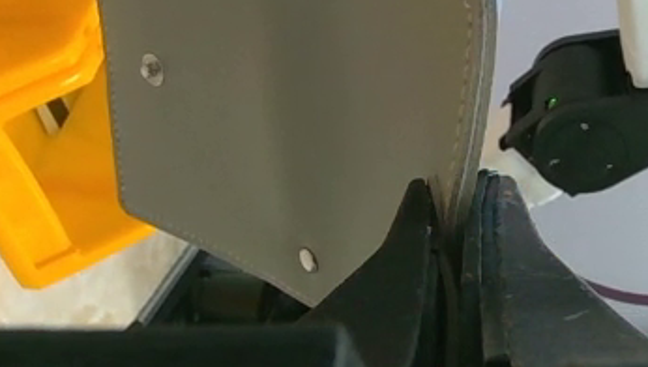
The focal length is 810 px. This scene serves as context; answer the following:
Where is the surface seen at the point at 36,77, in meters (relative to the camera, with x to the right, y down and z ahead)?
(-0.114, -0.044, 0.347)

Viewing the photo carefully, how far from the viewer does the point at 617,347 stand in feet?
0.252

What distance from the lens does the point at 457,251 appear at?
117 mm

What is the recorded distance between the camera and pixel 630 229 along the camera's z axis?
0.895 metres

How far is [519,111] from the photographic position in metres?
0.517

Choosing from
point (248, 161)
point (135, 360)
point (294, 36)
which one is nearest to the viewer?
point (135, 360)

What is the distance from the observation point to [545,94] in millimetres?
482

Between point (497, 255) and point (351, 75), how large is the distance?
61 mm

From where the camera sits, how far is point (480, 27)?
0.120 m

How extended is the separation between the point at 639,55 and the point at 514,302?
1.264 ft

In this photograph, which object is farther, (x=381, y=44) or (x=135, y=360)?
(x=381, y=44)

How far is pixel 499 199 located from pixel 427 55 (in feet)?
0.088

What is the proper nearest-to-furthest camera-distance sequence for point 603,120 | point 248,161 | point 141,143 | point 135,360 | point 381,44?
1. point 135,360
2. point 381,44
3. point 248,161
4. point 141,143
5. point 603,120

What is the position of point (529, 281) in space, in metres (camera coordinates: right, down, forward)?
(0.024, 0.012, 0.096)

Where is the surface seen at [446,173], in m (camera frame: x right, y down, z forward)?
(0.020, -0.002, 0.131)

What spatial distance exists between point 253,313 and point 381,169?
52.3 cm

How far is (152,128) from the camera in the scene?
204 mm

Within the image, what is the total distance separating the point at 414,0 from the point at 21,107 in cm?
25.5

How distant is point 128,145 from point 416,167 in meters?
0.095

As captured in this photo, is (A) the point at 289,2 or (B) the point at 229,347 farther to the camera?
(A) the point at 289,2

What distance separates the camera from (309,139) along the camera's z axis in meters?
0.169

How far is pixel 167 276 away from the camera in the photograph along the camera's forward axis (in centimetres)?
65.8

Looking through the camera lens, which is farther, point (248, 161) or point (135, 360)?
point (248, 161)
